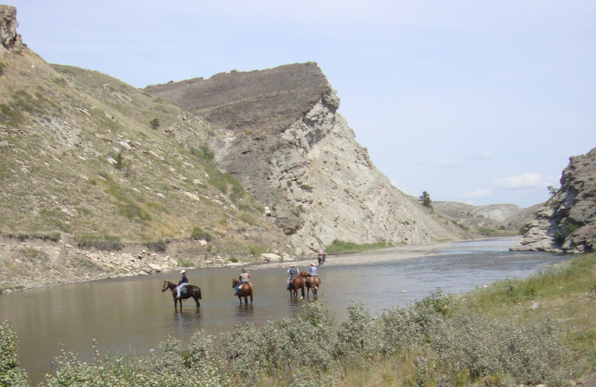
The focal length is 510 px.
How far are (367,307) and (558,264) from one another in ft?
48.2

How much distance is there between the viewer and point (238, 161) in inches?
2908

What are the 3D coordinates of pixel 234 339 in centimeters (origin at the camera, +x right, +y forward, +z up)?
(-155, 1234, -357)

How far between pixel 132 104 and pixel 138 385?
75707 millimetres

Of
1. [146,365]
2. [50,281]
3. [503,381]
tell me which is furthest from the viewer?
[50,281]

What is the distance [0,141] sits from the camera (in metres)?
42.6

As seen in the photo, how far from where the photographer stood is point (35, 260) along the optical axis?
34594mm

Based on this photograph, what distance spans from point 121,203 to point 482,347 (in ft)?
140

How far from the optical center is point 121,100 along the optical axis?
78.9 m

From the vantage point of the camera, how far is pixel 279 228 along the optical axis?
206ft

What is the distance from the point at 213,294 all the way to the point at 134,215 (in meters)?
22.2

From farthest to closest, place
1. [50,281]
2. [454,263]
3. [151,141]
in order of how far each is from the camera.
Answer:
[151,141], [454,263], [50,281]

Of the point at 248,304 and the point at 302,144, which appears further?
the point at 302,144

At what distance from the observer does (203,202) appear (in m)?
58.0

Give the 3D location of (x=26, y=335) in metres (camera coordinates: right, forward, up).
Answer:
(-9.25, 17.22, -4.83)

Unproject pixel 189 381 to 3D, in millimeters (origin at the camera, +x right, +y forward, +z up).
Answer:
(-1870, 8727, -3246)

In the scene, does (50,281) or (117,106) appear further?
(117,106)

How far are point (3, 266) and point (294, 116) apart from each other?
51.2 m

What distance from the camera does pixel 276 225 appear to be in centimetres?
6338

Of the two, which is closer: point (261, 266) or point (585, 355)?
point (585, 355)

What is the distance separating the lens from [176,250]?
4694 cm

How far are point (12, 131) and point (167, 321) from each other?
3411cm

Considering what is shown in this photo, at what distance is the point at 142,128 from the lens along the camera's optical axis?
224ft
